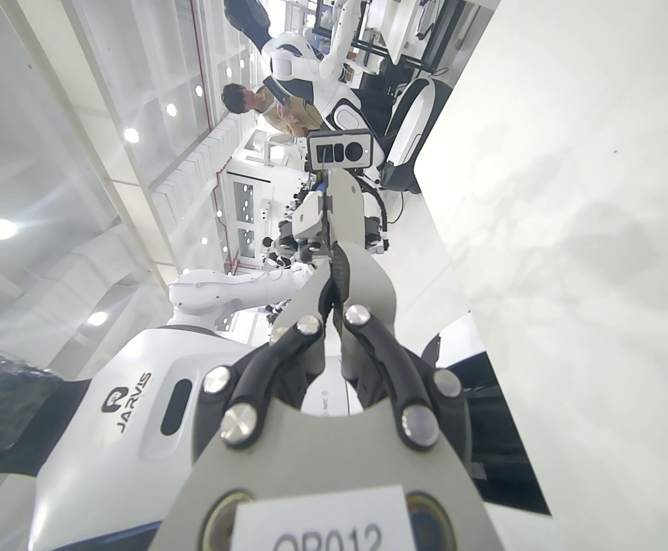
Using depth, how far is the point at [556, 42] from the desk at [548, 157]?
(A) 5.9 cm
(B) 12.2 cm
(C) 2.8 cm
(B) 12.2 cm

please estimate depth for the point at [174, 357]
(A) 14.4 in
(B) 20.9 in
(A) 14.4 in

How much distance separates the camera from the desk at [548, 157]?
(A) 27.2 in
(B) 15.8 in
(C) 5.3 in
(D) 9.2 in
(D) 9.2 in

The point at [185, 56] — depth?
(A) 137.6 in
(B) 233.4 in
(A) 137.6 in

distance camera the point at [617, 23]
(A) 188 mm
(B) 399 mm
(A) 188 mm

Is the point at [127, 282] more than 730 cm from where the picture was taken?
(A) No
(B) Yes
(A) No

